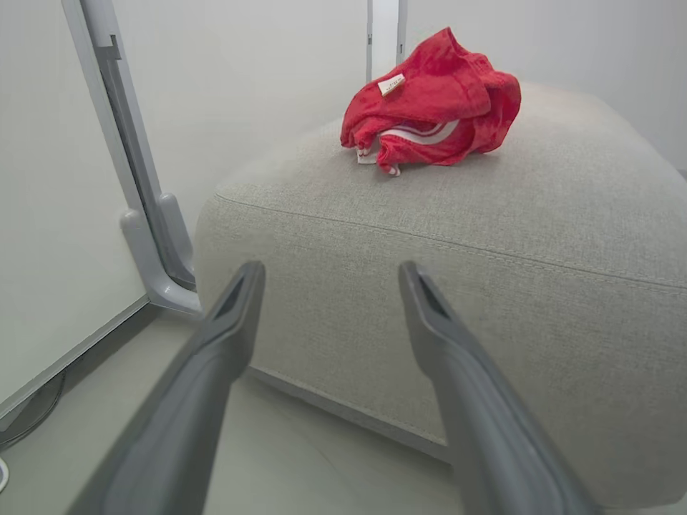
pixel of the seat - (528, 236)
3D distance between point (274, 239) and point (68, 434) - 18.4 in
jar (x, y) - not found
clothing (x, y) - (442, 101)
camera-to-point (618, 227) distance - 10.4 in
